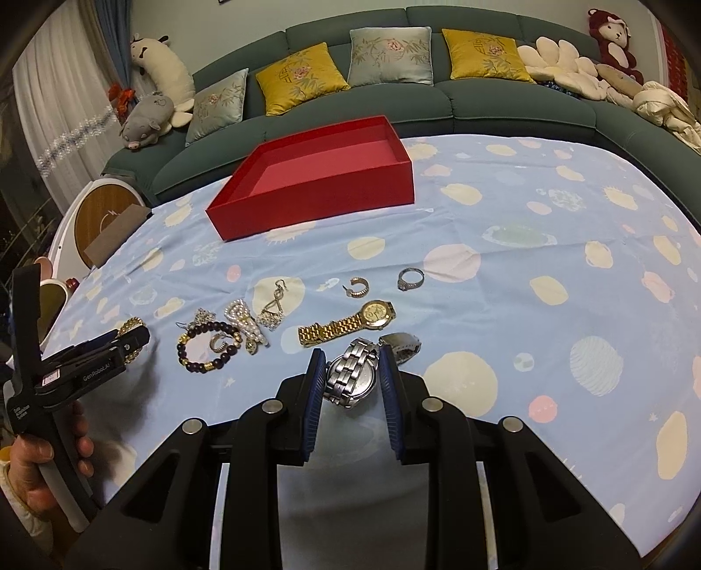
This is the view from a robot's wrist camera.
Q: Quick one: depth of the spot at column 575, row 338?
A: About 13.6 cm
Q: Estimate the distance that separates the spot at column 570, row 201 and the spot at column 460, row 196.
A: About 14.3 cm
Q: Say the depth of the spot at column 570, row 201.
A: About 22.7 cm
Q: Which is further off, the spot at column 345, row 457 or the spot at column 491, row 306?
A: The spot at column 491, row 306
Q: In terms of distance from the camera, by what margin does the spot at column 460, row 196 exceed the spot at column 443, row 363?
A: About 11.5 cm
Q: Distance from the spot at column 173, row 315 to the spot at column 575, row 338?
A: About 36.3 cm
